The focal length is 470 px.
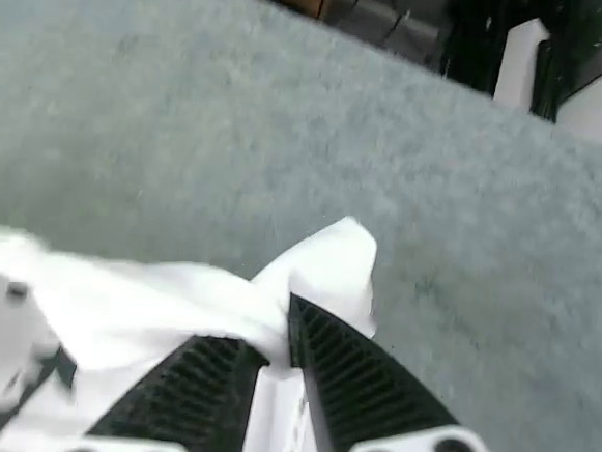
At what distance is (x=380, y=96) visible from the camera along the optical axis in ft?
1.00

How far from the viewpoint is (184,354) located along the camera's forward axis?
0.10 metres

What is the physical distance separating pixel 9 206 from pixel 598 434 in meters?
0.36

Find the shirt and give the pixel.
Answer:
(319,269)

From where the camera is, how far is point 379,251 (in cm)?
28.1

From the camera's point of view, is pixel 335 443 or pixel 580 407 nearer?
pixel 335 443

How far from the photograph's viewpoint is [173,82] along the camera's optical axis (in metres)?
0.29

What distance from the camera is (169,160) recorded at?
28.0cm

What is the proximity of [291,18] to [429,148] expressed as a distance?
125mm

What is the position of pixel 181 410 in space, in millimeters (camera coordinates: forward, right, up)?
(88, -22, -34)

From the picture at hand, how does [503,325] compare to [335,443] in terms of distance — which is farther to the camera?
[503,325]

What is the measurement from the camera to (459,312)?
278 millimetres

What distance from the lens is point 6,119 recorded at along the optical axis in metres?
0.28

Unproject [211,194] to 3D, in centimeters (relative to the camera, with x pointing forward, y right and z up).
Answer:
(27.8, -5.3, 1.9)

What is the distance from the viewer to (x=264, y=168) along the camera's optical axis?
285 millimetres

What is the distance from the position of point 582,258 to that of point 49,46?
353mm
